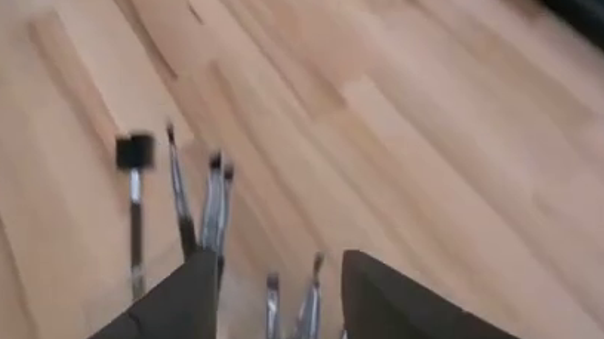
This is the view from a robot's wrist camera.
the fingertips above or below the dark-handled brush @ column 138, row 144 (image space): below
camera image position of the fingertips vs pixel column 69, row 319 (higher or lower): higher
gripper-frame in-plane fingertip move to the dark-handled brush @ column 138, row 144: left 3.0 inches / down 1.1 inches
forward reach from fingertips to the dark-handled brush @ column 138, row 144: 8.3 inches
